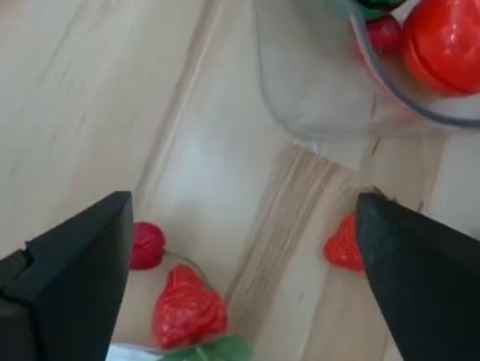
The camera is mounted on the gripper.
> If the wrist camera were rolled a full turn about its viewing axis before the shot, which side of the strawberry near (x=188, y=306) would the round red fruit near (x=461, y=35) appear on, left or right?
right
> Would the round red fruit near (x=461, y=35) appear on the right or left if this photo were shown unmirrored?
right
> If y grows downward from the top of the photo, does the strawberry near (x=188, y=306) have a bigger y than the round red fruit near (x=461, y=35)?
yes
